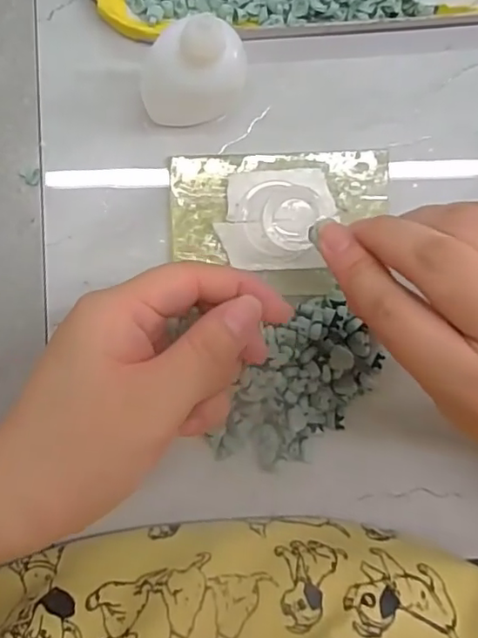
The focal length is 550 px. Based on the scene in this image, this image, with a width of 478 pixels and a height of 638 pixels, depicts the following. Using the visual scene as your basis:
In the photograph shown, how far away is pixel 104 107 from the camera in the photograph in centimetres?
25.4

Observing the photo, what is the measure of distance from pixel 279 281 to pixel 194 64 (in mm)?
114

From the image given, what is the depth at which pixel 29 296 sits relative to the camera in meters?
0.258

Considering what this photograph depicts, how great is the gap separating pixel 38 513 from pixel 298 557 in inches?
5.30

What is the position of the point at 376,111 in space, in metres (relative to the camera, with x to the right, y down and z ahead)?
(0.063, -0.103, 0.270)

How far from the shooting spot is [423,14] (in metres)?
0.262

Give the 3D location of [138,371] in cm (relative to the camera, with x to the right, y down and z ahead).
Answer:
(-3.6, 1.5, 18.6)

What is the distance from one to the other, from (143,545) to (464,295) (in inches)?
7.12

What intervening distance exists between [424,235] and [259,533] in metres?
0.159

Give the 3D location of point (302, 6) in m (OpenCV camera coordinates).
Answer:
(0.028, -0.149, 0.250)

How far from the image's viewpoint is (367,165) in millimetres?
274

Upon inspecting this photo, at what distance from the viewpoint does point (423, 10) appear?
10.26 inches

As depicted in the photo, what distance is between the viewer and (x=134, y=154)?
25.8 centimetres

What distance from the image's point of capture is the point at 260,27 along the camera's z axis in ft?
0.823

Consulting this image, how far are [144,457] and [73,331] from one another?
4.9cm

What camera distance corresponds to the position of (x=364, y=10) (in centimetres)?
26.0

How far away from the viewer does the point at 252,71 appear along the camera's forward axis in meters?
0.261
